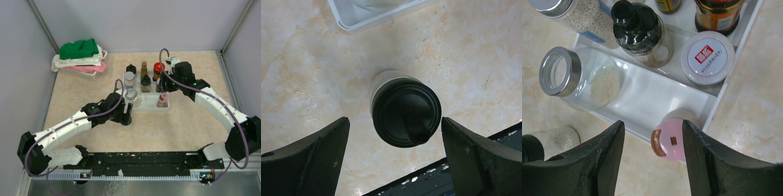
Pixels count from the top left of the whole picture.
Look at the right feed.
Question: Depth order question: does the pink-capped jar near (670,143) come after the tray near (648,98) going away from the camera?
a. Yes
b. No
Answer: b

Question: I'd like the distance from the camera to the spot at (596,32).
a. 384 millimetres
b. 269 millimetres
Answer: b

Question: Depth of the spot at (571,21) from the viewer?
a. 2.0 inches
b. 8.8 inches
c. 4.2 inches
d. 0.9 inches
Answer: b

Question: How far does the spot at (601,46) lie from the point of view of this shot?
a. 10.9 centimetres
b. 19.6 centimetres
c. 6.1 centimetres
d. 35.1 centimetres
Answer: d

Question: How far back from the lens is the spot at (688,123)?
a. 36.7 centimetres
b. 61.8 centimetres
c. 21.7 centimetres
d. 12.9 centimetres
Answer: d

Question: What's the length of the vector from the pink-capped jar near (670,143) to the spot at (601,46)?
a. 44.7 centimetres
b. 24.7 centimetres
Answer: b

